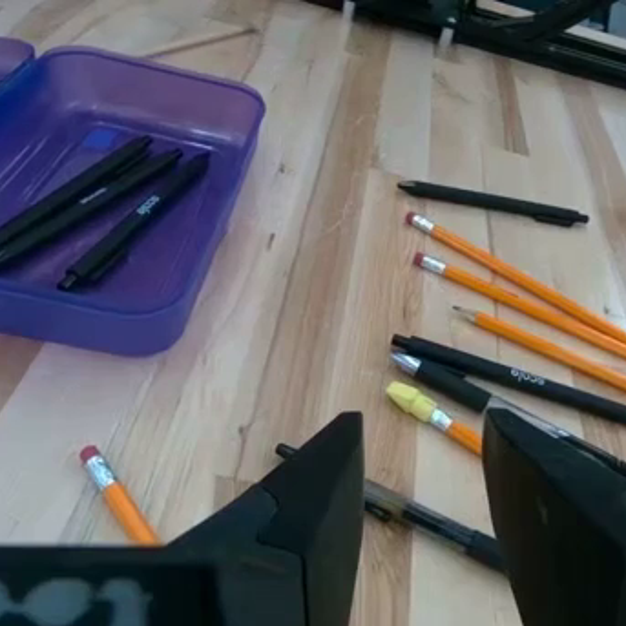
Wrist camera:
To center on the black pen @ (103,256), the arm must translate left.
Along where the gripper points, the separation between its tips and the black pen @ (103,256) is 7.4 inches.
